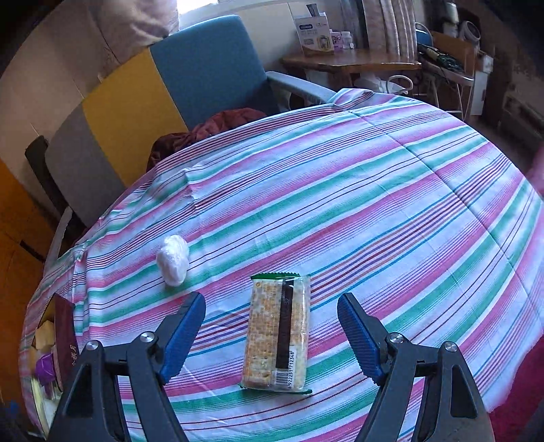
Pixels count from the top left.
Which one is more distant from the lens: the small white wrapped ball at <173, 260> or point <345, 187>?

point <345, 187>

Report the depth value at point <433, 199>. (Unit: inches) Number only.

7.8

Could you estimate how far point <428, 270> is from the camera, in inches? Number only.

6.3

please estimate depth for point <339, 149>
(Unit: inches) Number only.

11.1

